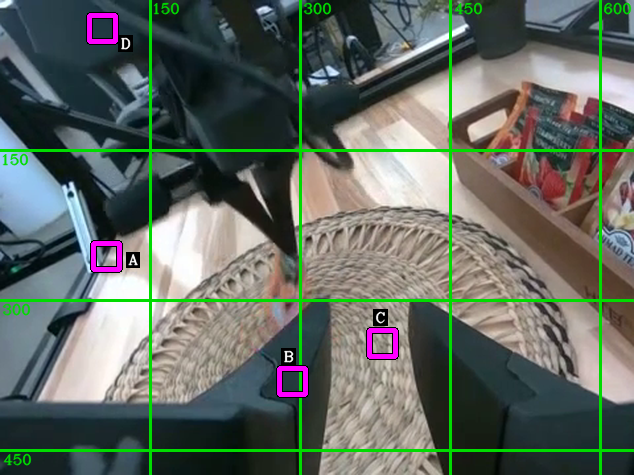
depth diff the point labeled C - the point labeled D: 11 cm
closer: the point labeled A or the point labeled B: the point labeled B
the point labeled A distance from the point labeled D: 54 cm
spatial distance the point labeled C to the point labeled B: 24 cm
